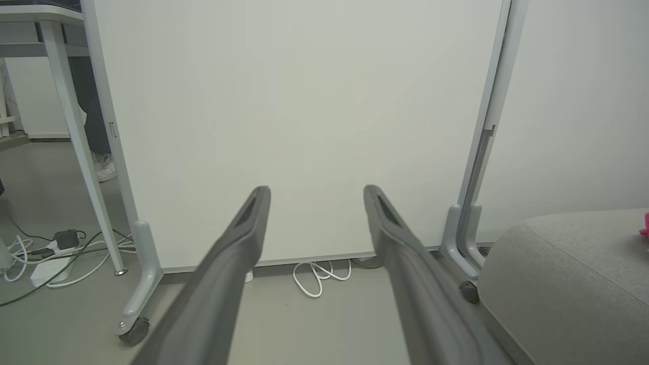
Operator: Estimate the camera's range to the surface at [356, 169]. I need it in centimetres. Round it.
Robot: Approx. 72 cm
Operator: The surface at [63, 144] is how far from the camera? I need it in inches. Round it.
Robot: Approx. 88 in
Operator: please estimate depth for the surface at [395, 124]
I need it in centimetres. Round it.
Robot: Approx. 69 cm
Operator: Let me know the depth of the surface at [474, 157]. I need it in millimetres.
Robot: Approx. 780 mm
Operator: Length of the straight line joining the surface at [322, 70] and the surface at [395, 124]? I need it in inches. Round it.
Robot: Approx. 10 in
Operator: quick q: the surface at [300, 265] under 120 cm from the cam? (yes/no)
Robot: Yes
